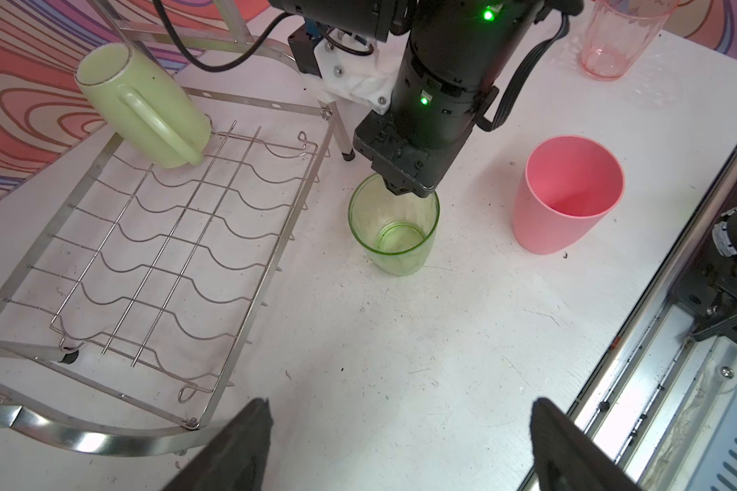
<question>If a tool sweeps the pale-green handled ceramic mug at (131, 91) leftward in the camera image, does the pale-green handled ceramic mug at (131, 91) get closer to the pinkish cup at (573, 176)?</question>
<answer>no</answer>
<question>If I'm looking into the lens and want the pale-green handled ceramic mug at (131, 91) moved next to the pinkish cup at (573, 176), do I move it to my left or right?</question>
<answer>left</answer>
